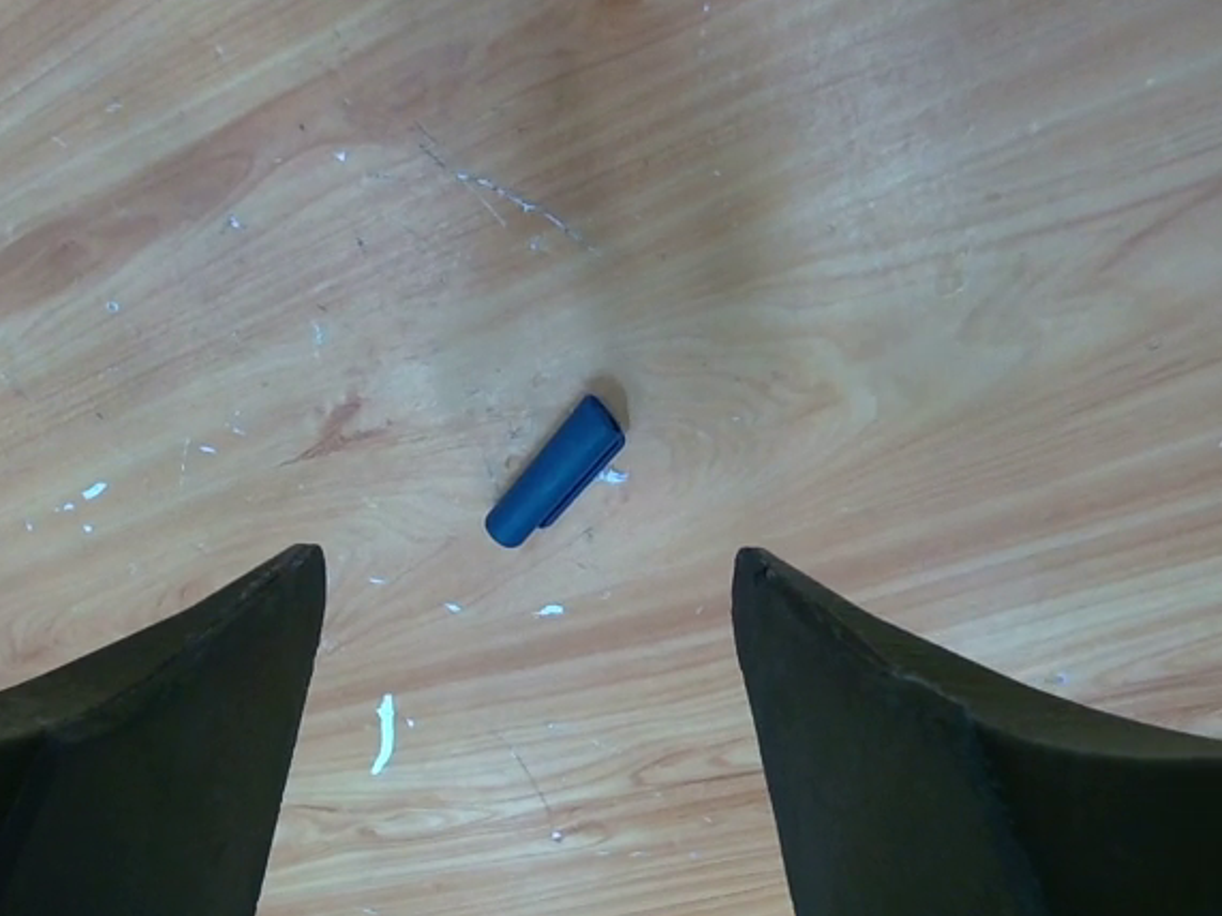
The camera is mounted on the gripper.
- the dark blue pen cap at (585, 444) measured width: 1.2 cm
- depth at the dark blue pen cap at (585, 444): 18.4 cm
